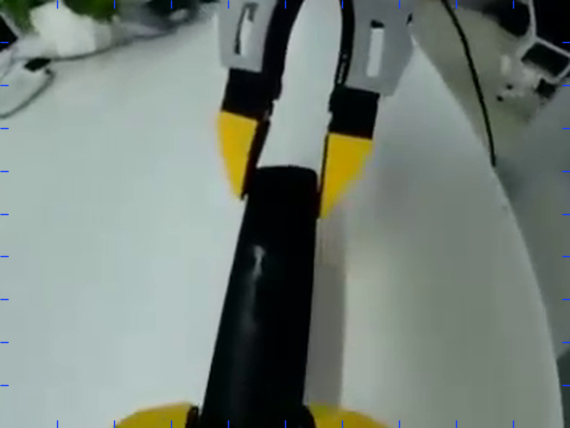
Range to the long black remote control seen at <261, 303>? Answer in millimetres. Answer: Around 128 mm.
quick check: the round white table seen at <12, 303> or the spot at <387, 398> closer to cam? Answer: It looks like the spot at <387, 398> is nearer.
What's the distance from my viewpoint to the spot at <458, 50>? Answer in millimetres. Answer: I'd say 2151 mm.
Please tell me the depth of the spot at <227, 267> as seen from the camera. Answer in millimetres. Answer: 204 mm or so.
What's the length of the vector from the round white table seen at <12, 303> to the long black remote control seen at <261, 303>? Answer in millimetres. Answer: Roughly 196 mm.
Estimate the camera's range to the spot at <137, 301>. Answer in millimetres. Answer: Looks like 188 mm.
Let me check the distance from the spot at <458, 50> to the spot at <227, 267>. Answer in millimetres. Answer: roughly 2702 mm
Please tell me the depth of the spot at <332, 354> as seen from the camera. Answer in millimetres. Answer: It's roughly 167 mm from the lens.
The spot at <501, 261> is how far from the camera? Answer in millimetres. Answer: It's 202 mm away.
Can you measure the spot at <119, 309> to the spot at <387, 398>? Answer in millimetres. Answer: The distance is about 160 mm.
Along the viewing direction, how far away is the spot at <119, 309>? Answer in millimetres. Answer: It's about 183 mm away.
